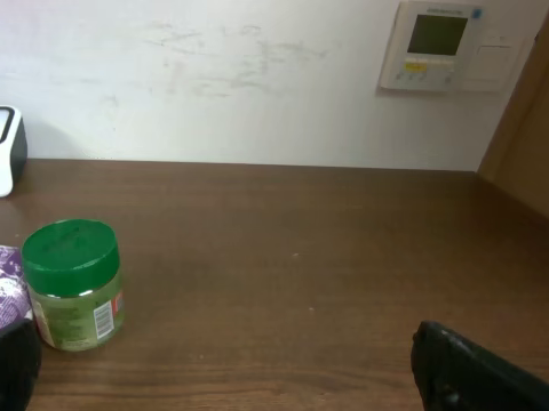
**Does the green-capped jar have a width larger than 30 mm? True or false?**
true

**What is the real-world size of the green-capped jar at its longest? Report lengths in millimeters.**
100

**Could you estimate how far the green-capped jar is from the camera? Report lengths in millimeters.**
254

